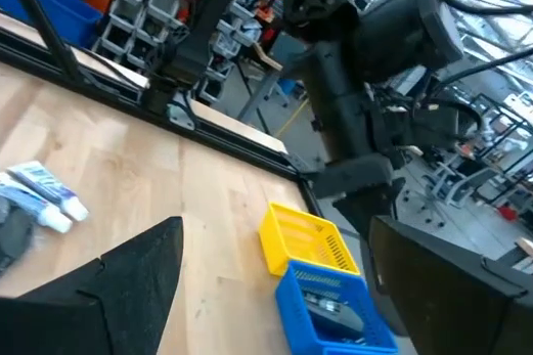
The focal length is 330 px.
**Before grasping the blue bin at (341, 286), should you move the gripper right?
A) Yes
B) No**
A

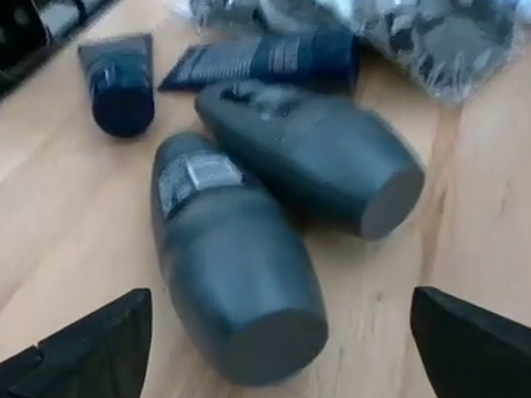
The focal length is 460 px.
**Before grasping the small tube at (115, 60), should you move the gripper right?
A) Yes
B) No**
B

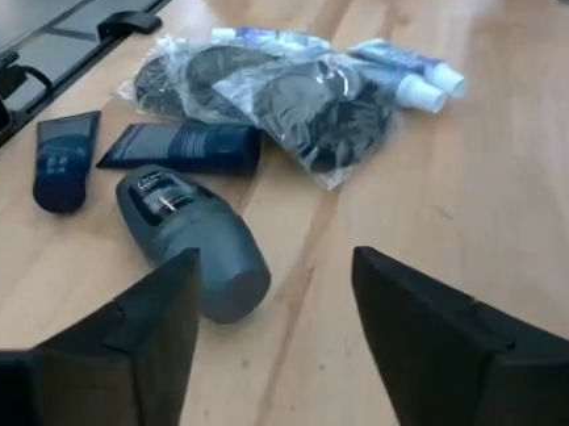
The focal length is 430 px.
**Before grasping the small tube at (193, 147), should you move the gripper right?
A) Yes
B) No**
B

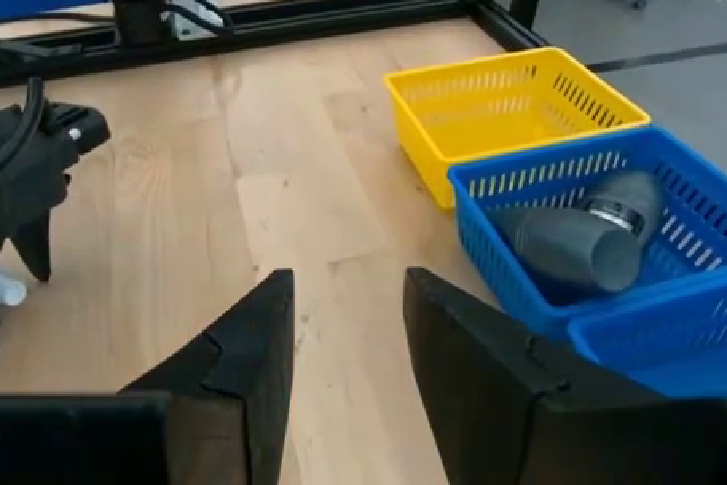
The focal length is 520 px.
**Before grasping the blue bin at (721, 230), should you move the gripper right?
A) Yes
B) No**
A

